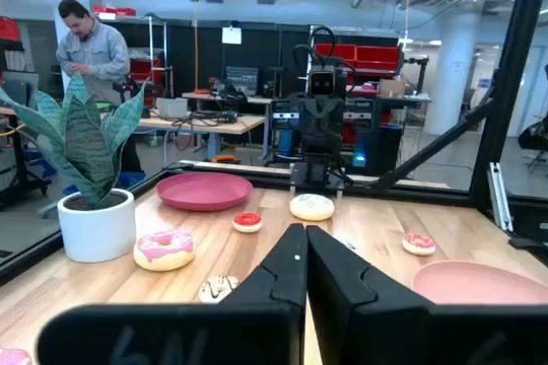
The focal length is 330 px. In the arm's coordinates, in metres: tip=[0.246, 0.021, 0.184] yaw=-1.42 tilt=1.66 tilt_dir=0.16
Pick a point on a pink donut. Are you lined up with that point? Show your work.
Pink donut: pixel (164, 248)
Where the gripper would land if lowered vertically: below the picture
Offset right in the picture: about -0.147 m
Offset up in the picture: about 0.298 m
Picture right, in the arm's axes = (cos(yaw), sin(yaw)) = (cos(-1.42), sin(-1.42)) = (0.150, -0.989)
Picture up, in the arm's axes = (-sin(yaw), cos(yaw)) = (0.989, 0.150)
Move = offset right * picture right + offset up * picture up = -0.147 * (0.150, -0.989) + 0.298 * (0.989, 0.150) = (0.273, 0.190) m
Target = tip + move = (0.246, 0.021) + (0.273, 0.190) = (0.519, 0.211) m
Distance to move = sqrt(0.273^2 + 0.190^2) = 0.333 m
Lined up (within 0.02 m)? 0.333 >= 0.02, so no
